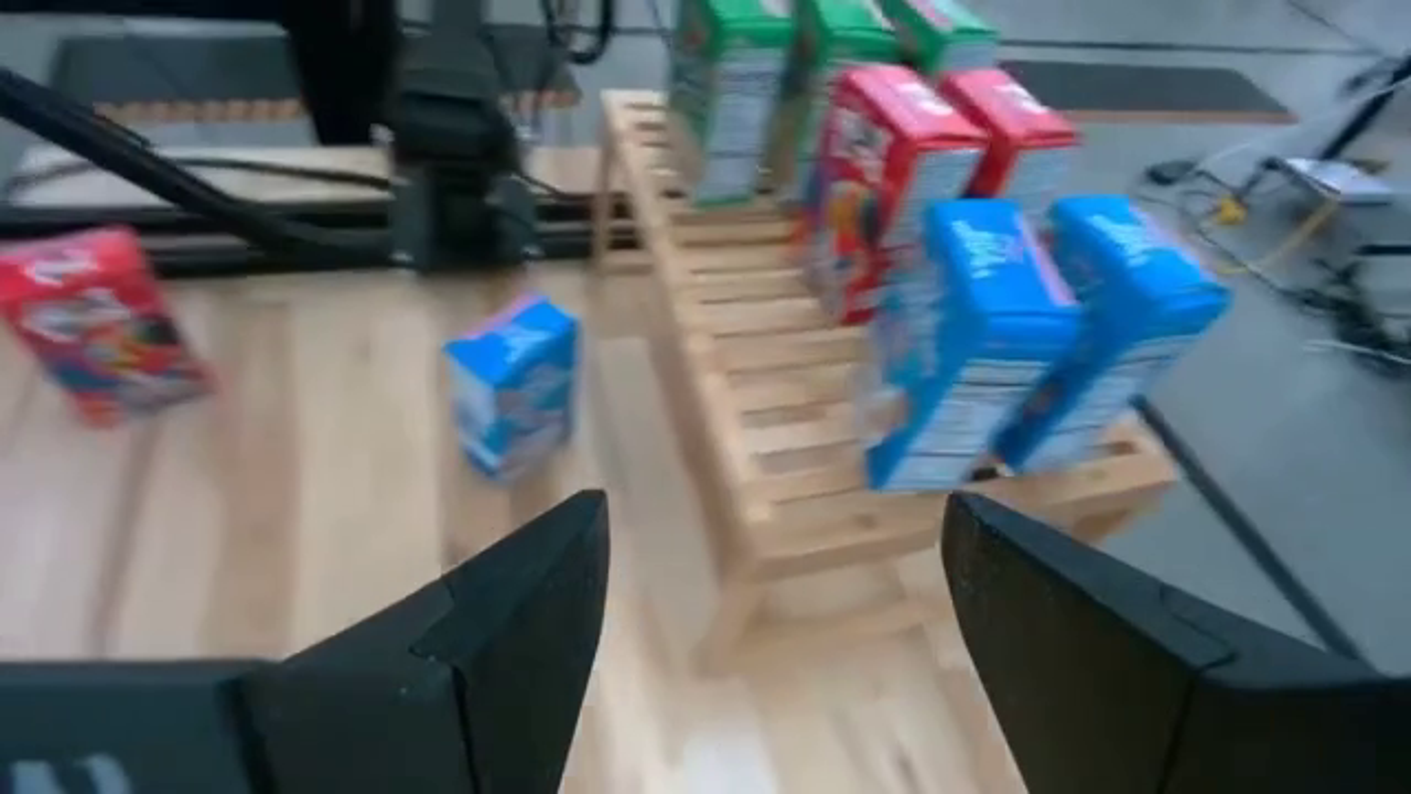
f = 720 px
Measure how far the red cereal box at pixel (80,296) and the blue box at pixel (516,353) are from each other.
A. 504 mm
B. 262 mm
-> B.
Jaw opening for the blue box at pixel (516,353)?
A. 80 mm
B. 41 mm
C. 21 mm
D. 157 mm
-> A.
what is distance of the green box at pixel (733,36) to the camera
A. 208 mm
B. 111 mm
C. 389 mm
D. 60 mm
-> C.
